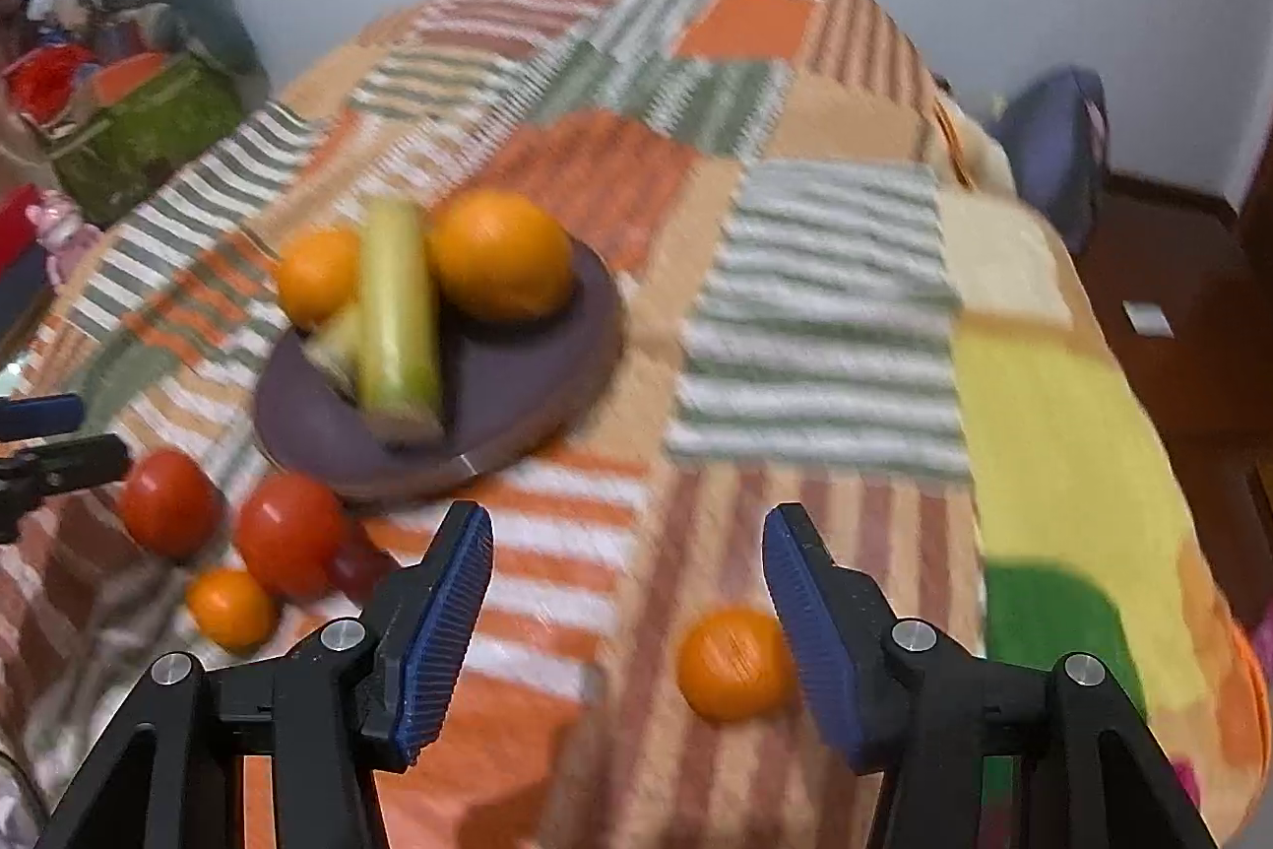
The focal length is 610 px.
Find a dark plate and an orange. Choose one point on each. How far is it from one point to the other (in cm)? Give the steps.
Dark plate: at (512, 381), depth ≈ 26.8 cm
Orange: at (501, 257), depth ≈ 25.7 cm
Offset across the image ≈ 5.4 cm
Depth offset = 26.8 - 25.7 = 1.1 cm
Distance = √(offset across the image² + depth offset²) = √(5.4² + 1.1²) = 5.5 cm
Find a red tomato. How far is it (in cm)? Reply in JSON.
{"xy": [167, 506], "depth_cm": 20.0}
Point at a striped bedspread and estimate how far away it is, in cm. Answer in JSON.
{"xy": [873, 342], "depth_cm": 26.4}
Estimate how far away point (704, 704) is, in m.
0.157
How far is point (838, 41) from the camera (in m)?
0.505
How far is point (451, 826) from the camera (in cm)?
13.3
